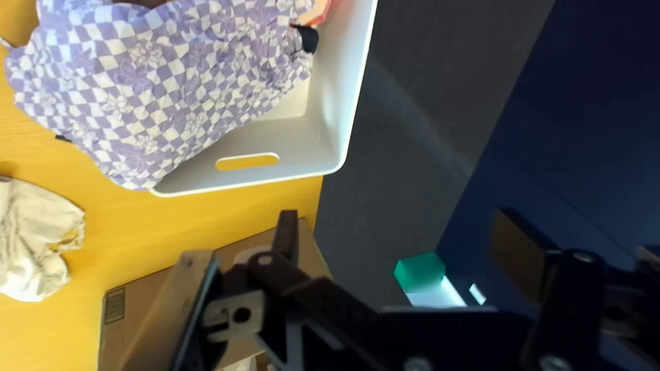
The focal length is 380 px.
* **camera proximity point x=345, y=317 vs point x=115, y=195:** Point x=345, y=317
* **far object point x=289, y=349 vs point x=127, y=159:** Point x=127, y=159
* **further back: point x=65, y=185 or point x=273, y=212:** Point x=273, y=212
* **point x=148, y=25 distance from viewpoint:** 37.4 centimetres
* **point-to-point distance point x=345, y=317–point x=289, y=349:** 2.4 centimetres
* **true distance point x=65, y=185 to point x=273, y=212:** 38.1 centimetres
